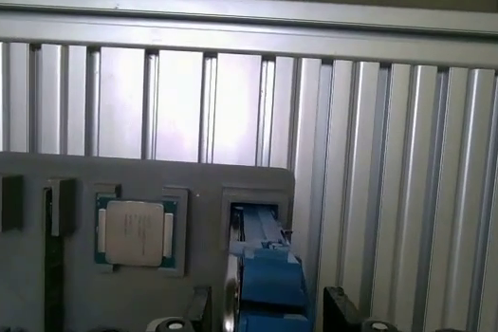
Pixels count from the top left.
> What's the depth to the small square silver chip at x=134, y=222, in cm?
23.6 centimeters.
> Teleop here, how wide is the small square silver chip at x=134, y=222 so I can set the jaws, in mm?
37 millimeters.
